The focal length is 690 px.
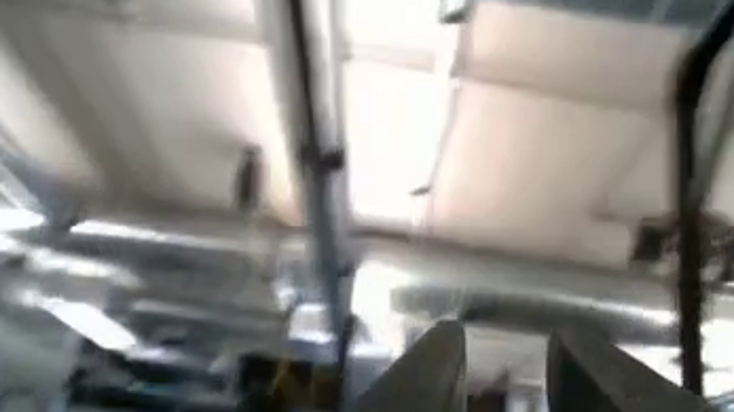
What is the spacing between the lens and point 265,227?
12.232ft

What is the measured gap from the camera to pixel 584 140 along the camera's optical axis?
271.6cm

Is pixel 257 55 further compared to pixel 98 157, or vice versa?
pixel 98 157

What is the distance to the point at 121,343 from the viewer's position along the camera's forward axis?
4.671 meters

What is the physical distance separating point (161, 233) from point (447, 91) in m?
1.895

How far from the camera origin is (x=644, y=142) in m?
2.651

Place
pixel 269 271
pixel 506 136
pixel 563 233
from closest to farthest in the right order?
pixel 506 136 < pixel 563 233 < pixel 269 271

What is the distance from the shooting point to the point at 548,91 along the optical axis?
253.0 centimetres

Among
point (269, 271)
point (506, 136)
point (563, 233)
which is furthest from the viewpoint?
point (269, 271)

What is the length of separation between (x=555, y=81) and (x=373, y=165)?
940 millimetres

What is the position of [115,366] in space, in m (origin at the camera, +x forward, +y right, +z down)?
(4.663, -1.640, 1.064)

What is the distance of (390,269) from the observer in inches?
142.00

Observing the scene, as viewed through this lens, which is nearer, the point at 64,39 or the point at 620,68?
the point at 620,68

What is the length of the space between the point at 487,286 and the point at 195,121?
1653 millimetres

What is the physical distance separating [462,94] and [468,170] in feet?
1.566

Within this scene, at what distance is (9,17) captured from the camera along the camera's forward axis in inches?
109.40

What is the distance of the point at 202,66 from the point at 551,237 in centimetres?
178.2

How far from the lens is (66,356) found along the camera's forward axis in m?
4.643

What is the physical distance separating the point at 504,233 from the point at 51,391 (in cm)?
311.7

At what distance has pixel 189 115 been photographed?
10.118ft

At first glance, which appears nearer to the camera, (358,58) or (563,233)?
(358,58)

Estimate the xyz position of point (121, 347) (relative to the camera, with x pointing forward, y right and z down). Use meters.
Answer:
(4.706, -1.611, 0.947)

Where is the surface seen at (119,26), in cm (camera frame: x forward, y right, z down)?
(271.4, -91.4, -66.9)
